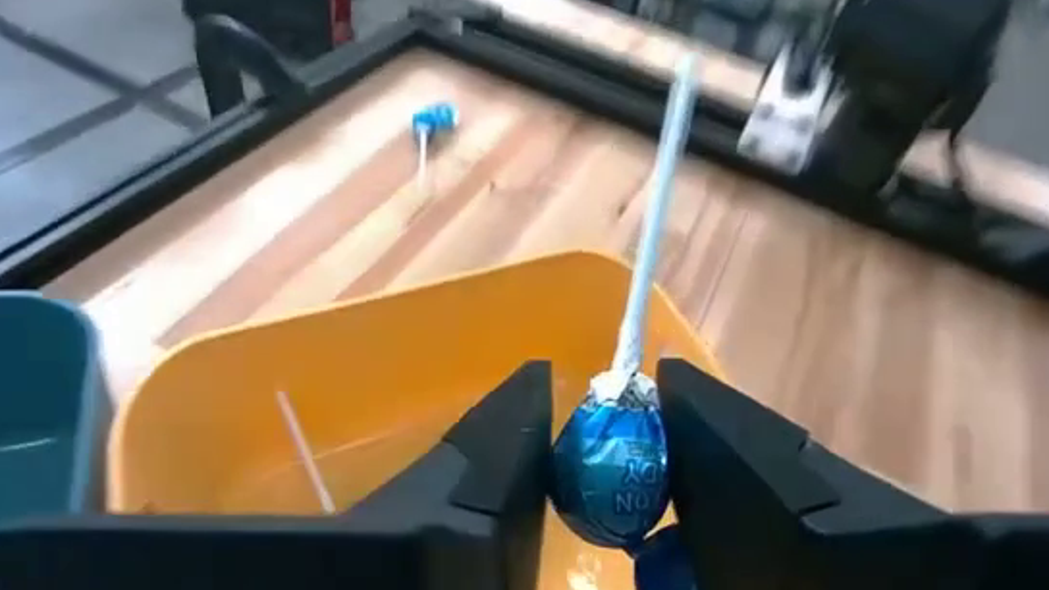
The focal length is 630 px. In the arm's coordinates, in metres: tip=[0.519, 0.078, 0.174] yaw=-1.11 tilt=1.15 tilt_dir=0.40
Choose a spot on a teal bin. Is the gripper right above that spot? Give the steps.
Teal bin: at (22, 402)
Going straight down, the gripper lands at: (612, 390)
Error right in the picture: about -0.205 m
Error up in the picture: about 0.077 m
Picture right, in the arm's axes = (cos(yaw), sin(yaw)) = (cos(-1.11), sin(-1.11)) = (0.445, -0.896)
Picture up, in the arm's axes = (-sin(yaw), cos(yaw)) = (0.896, 0.445)
Move = error right * picture right + error up * picture up = -0.205 * (0.445, -0.896) + 0.077 * (0.896, 0.445) = (-0.022, 0.218) m
New position = tip + move = (0.519, 0.078) + (-0.022, 0.218) = (0.497, 0.296) m
Distance to move = sqrt((-0.022)^2 + 0.218^2) = 0.219 m
Lined up (within 0.02 m)? 0.219 >= 0.02, so no
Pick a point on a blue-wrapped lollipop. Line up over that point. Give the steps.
Blue-wrapped lollipop: at (610, 452)
Going straight down, the gripper lands at: (612, 390)
Error right in the picture: about -0.004 m
Error up in the picture: about -0.019 m
Picture right, in the arm's axes = (cos(yaw), sin(yaw)) = (cos(-1.11), sin(-1.11)) = (0.445, -0.896)
Picture up, in the arm's axes = (-sin(yaw), cos(yaw)) = (0.896, 0.445)
Move = error right * picture right + error up * picture up = -0.004 * (0.445, -0.896) + (-0.019) * (0.896, 0.445) = (-0.019, -0.005) m
New position = tip + move = (0.519, 0.078) + (-0.019, -0.005) = (0.500, 0.073) m
Distance to move = sqrt((-0.019)^2 + (-0.005)^2) = 0.01965 m
Already lined up (within 0.02 m)? 0.01965 < 0.02, so yes
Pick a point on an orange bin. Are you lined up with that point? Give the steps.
Orange bin: at (382, 363)
Going straight down, the gripper lands at: (612, 390)
Error right in the picture: about -0.067 m
Error up in the picture: about 0.101 m
Picture right, in the arm's axes = (cos(yaw), sin(yaw)) = (cos(-1.11), sin(-1.11)) = (0.445, -0.896)
Picture up, in the arm's axes = (-sin(yaw), cos(yaw)) = (0.896, 0.445)
Move = error right * picture right + error up * picture up = -0.067 * (0.445, -0.896) + 0.101 * (0.896, 0.445) = (0.061, 0.105) m
New position = tip + move = (0.519, 0.078) + (0.061, 0.105) = (0.580, 0.183) m
Distance to move = sqrt(0.061^2 + 0.105^2) = 0.121 m
Lined up (within 0.02 m)? 0.121 >= 0.02, so no
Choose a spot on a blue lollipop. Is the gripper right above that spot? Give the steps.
Blue lollipop: at (432, 120)
Going straight down, the gripper lands at: (612, 390)
Error right in the picture: about -0.080 m
Error up in the picture: about 0.340 m
Picture right, in the arm's axes = (cos(yaw), sin(yaw)) = (cos(-1.11), sin(-1.11)) = (0.445, -0.896)
Picture up, in the arm's axes = (-sin(yaw), cos(yaw)) = (0.896, 0.445)
Move = error right * picture right + error up * picture up = -0.080 * (0.445, -0.896) + 0.340 * (0.896, 0.445) = (0.269, 0.223) m
New position = tip + move = (0.519, 0.078) + (0.269, 0.223) = (0.788, 0.301) m
Distance to move = sqrt(0.269^2 + 0.223^2) = 0.349 m
Lined up (within 0.02 m)? 0.349 >= 0.02, so no
